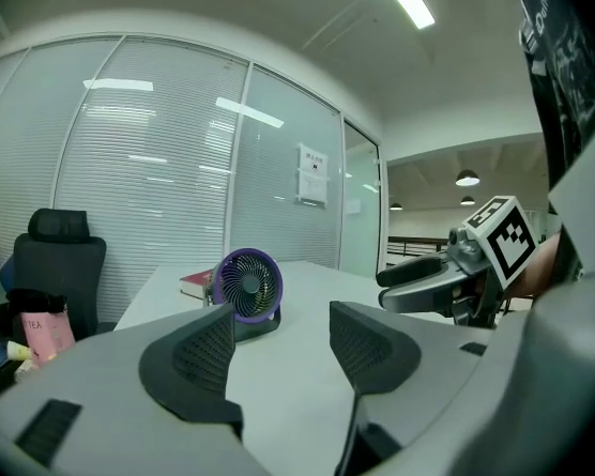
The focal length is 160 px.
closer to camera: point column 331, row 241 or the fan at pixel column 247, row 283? The fan at pixel column 247, row 283 is in front.
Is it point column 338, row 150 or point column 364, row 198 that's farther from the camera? Looks like point column 364, row 198.
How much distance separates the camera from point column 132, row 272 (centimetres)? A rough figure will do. 62 cm, roughly.
